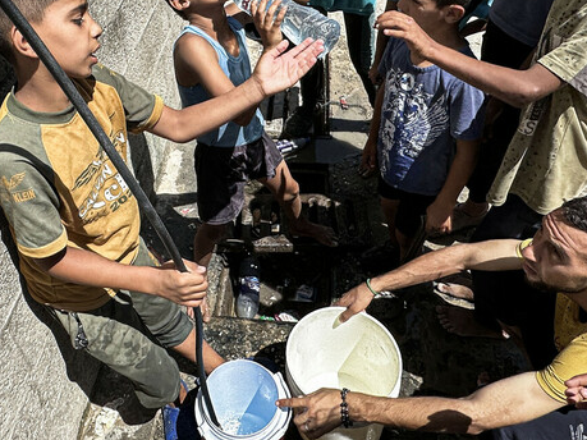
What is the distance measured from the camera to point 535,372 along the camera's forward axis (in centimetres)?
218

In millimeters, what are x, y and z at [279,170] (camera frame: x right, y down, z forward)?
(-92, -284, 3145)

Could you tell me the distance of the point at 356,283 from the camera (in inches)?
131

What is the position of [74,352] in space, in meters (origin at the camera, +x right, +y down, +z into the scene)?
(-0.95, 0.55, 2.51)

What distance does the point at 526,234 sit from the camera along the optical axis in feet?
9.22

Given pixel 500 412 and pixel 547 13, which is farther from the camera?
pixel 547 13

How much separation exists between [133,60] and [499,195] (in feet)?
6.46

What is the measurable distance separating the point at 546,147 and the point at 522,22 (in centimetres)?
80

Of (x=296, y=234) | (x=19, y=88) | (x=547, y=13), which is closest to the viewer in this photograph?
(x=19, y=88)

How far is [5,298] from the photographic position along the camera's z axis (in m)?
1.94

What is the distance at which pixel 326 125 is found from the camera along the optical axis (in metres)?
4.06

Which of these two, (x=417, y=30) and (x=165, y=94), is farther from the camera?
(x=165, y=94)

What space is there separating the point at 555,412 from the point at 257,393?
1125 millimetres

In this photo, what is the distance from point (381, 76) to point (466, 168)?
0.73 m

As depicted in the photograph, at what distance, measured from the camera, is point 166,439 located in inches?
105

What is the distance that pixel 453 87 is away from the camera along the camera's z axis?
2.54 m

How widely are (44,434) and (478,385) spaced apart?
1928mm

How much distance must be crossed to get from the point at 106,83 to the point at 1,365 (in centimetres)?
102

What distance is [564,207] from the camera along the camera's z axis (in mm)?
2090

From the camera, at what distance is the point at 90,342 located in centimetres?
221

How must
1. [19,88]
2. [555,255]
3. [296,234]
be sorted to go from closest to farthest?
[19,88] → [555,255] → [296,234]

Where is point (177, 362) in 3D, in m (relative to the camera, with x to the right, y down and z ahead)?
(-0.59, 0.67, 2.96)
